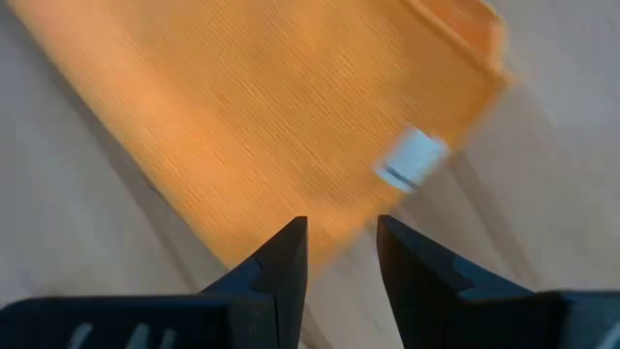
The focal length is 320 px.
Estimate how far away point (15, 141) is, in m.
0.175
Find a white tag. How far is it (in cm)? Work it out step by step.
Position in the image: (412, 160)
Opposite edges: (391, 184), (430, 137)
Apparent size = sqrt((430 - 391)**2 + (184 - 137)**2) = 61 px
Actual size ~ 2.7 cm
Depth = focal length * actual size / apparent size = 320 * 2.7 / 61 = 14.2 cm
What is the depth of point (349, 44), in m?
0.140
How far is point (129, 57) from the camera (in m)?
0.159
